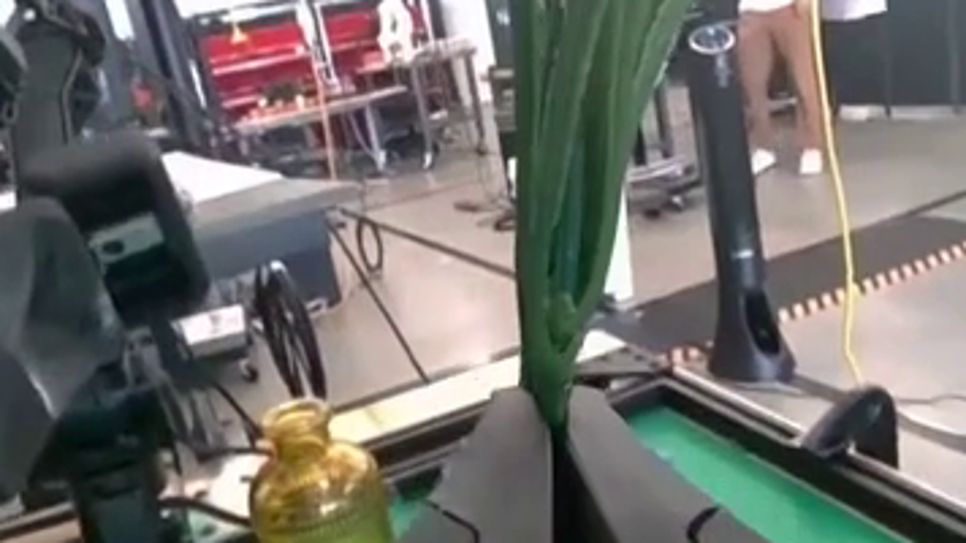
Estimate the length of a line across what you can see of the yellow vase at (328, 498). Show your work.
Actual size ≈ 6.5 cm
Edges: (254, 520), (384, 482)
Size in the image = √((384 − 254)² + (520 − 482)²) = 135 px
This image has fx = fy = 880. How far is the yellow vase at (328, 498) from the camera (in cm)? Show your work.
Distance = focal length × actual size ÷ size in the image = 880 × 6.5 ÷ 135 = 42.4 cm
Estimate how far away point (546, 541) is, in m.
0.070
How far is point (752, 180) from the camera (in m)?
2.663
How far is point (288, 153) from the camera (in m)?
5.634
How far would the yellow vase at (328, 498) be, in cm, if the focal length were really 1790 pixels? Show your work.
Distance = focal length × actual size ÷ size in the image = 1790 × 6.5 ÷ 135 = 86.2 cm
